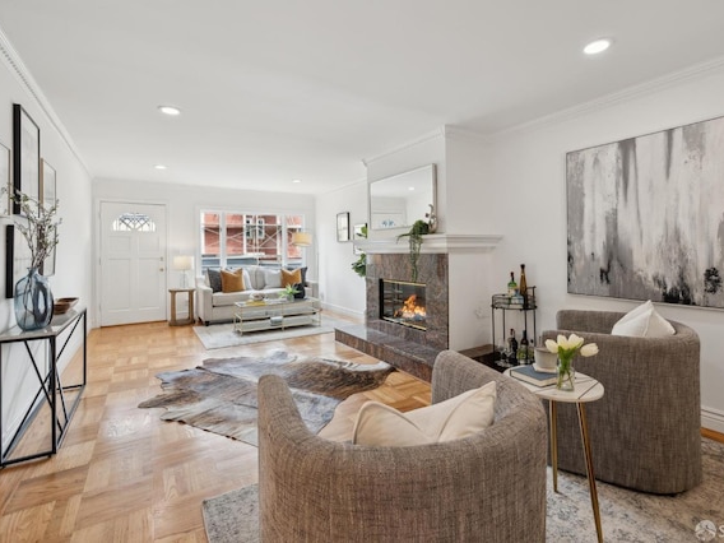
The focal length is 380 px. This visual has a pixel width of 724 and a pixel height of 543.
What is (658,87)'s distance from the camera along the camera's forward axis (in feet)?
8.56

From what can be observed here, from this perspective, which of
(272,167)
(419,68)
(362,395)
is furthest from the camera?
(272,167)

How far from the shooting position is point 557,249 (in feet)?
10.9

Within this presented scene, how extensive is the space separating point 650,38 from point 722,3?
33cm

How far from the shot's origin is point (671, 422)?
68.9 inches

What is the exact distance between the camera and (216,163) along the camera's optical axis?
5.12 meters

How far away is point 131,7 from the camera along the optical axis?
1.88m

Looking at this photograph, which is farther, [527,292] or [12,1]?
[527,292]

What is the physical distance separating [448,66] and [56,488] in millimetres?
3222

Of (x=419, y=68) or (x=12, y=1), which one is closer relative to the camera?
(x=12, y=1)

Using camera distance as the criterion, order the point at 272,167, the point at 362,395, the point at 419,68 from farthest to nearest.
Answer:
the point at 272,167, the point at 362,395, the point at 419,68

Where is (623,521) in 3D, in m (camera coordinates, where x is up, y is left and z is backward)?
(-1.09, -1.14, -1.63)

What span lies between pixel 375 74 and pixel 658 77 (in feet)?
6.32

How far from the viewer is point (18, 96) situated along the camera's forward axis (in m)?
2.57

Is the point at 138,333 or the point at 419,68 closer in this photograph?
the point at 419,68

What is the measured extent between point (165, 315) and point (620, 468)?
648cm

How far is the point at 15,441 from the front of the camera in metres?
2.41

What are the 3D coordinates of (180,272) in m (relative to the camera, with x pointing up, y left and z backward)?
(-0.01, 3.07, -6.62)

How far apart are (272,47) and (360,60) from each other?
52 cm

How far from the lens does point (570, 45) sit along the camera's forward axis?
217cm

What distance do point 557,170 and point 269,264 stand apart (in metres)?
5.48

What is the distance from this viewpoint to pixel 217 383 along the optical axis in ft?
11.4

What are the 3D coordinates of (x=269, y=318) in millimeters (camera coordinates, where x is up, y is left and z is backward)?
(-681, 1343, -5670)
